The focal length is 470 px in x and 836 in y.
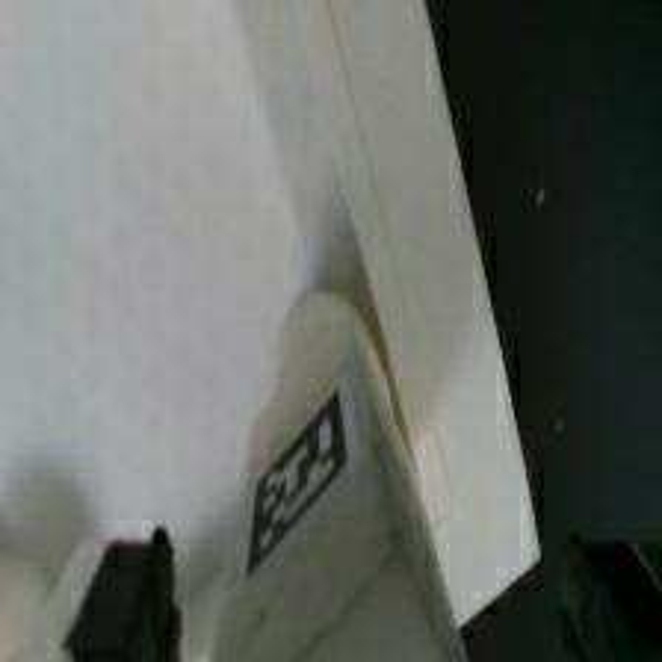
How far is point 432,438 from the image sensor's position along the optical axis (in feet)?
0.415

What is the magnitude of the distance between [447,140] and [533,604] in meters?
0.108

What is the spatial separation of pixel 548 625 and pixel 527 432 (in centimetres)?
4.4

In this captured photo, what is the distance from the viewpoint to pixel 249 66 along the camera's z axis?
0.439ft

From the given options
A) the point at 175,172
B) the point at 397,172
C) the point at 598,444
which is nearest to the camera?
the point at 397,172

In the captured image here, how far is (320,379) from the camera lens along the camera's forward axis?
0.361ft

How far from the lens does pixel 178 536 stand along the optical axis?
0.153m

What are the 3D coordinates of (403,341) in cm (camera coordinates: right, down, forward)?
(1.8, 0.2, 12.2)

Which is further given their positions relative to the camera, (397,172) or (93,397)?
(93,397)

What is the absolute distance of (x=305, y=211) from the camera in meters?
0.141

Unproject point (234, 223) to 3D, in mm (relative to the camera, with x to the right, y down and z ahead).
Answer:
(-30, -17, 140)

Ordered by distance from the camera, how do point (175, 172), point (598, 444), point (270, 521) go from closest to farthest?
point (270, 521) < point (175, 172) < point (598, 444)

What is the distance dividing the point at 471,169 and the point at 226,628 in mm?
107

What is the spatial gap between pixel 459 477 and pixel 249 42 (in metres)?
0.090

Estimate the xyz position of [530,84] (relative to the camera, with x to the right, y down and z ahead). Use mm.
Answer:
(59, -41, 142)

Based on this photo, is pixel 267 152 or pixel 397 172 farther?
pixel 267 152

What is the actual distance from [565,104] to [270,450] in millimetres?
108

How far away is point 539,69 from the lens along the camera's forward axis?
0.142 meters

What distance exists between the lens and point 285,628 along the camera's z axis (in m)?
0.063

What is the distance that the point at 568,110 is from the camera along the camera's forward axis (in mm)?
144

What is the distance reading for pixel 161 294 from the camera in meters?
0.141

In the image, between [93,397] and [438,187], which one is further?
[93,397]

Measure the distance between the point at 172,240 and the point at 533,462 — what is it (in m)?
0.125
